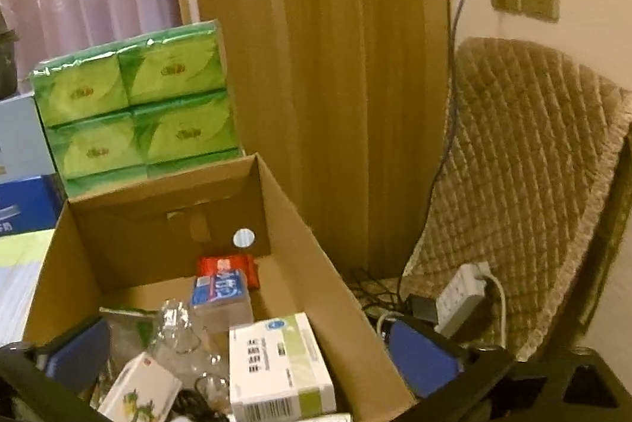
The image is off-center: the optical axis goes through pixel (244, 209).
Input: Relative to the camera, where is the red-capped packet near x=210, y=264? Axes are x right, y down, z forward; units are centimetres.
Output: -4.4, 5.6, 48.5
